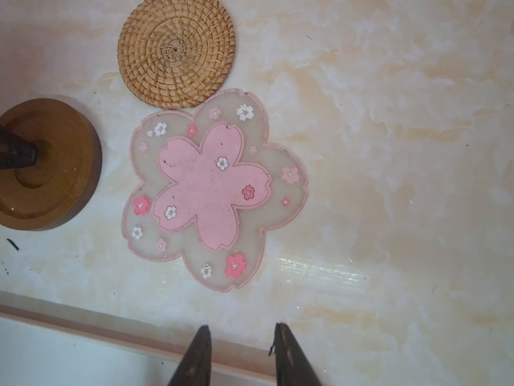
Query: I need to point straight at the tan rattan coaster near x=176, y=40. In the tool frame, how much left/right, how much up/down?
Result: Left by 6.0 centimeters, then up by 11.7 centimeters.
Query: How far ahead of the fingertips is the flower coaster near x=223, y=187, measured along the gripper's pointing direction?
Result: 11.8 centimeters.
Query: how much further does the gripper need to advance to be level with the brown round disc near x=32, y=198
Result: 11.6 centimeters.
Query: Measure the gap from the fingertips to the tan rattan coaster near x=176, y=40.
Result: 23.3 centimeters.
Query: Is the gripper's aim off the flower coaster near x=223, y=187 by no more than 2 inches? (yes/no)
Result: Yes.
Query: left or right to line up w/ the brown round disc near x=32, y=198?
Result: Left.
